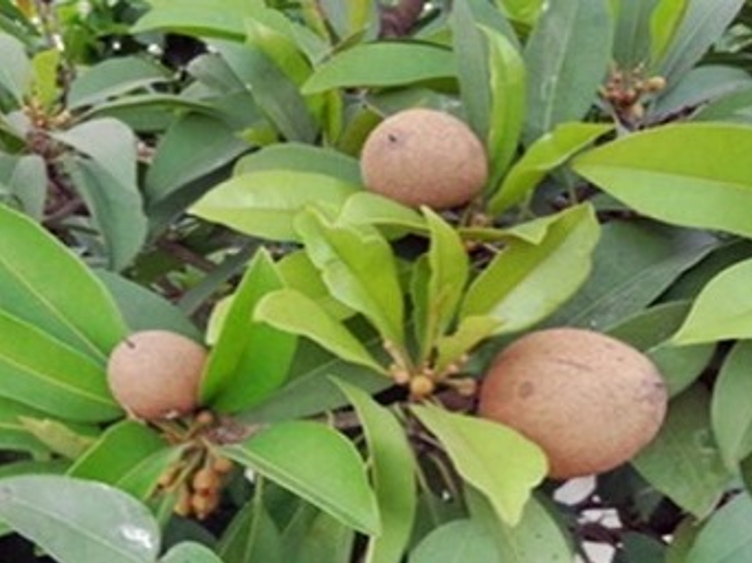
A grasp on the sapodilla fruit at (577, 399) requires a jaw opening of about 5.9 cm.
The picture puts the sapodilla fruit at (577, 399) at a depth of 51.1 cm.
